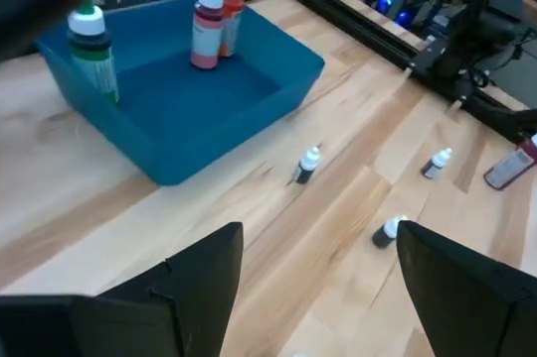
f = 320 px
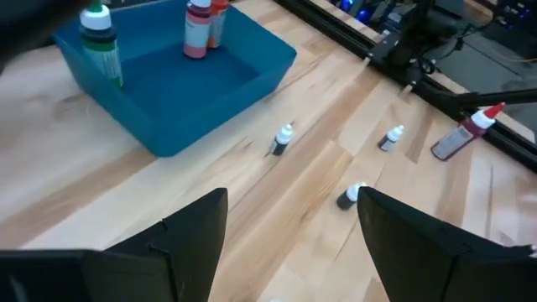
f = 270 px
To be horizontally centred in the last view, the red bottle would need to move left.
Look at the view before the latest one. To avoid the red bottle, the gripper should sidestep left.
